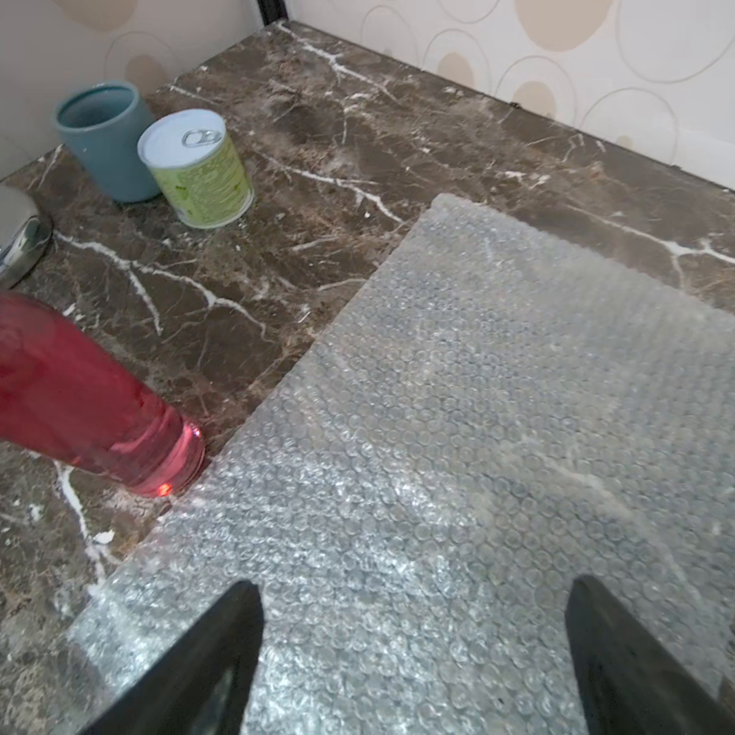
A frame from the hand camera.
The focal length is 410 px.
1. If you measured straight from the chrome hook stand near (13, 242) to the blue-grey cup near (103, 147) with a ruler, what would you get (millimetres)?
Somewhere around 114 mm.
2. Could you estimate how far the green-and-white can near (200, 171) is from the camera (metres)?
About 0.344 m.
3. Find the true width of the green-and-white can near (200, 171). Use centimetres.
I'd say 7.1 cm.
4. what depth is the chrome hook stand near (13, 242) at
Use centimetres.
Somewhere near 36.3 cm.
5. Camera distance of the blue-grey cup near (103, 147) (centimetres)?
Somewhere near 35.5 cm.
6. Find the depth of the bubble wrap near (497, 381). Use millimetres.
The bubble wrap near (497, 381) sits about 299 mm away.
